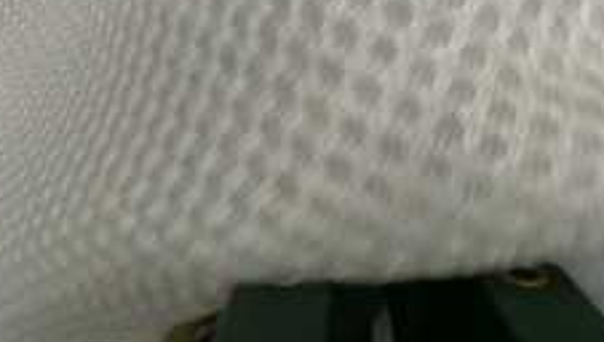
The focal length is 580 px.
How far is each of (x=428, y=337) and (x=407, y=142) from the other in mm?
28

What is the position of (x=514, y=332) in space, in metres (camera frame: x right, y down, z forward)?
(0.022, 0.017, 0.061)

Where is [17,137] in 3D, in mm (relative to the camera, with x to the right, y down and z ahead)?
(-57, -7, 116)

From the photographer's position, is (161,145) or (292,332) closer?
(292,332)

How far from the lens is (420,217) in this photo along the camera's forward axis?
74mm

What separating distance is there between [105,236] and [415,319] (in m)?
0.049

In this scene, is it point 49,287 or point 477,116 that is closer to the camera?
point 477,116

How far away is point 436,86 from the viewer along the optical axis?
0.073 metres

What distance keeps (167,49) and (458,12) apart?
4.3 cm

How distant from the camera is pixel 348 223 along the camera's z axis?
0.247 ft

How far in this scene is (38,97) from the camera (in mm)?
111

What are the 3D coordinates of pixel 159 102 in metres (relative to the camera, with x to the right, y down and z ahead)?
(-0.022, -0.010, 0.088)

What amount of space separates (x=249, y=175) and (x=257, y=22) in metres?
0.021

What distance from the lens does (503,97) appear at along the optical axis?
0.242 feet

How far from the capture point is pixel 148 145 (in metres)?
0.089

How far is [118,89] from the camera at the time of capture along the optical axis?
94 millimetres

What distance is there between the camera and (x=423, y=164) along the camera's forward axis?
2.84 inches

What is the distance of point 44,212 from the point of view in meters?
0.102
